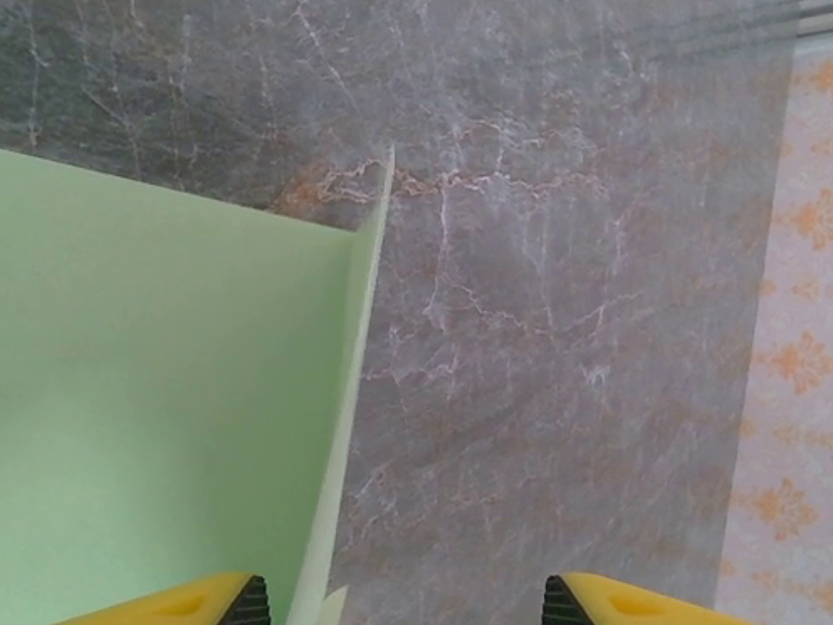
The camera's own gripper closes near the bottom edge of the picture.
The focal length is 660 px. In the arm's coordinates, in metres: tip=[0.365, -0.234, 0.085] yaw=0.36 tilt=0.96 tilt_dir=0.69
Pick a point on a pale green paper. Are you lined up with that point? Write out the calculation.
Pale green paper: pixel (148, 373)
Going straight down, the gripper lands at: (129, 491)
Offset right in the picture ~ 0.007 m
Offset up in the picture ~ 0.024 m
Picture right, in the arm's axes = (cos(yaw), sin(yaw)) = (cos(0.36), sin(0.36)) = (0.936, 0.352)
Picture up, in the arm's axes = (-sin(yaw), cos(yaw)) = (-0.352, 0.936)
Move = offset right * picture right + offset up * picture up = 0.007 * (0.936, 0.352) + 0.024 * (-0.352, 0.936) = (-0.002, 0.025) m
New position = tip + move = (0.365, -0.234) + (-0.002, 0.025) = (0.363, -0.209) m
Length of the move = sqrt((-0.002)**2 + 0.025**2) = 0.025 m
Lined up (within 0.02 m)? 0.025 >= 0.02, so no
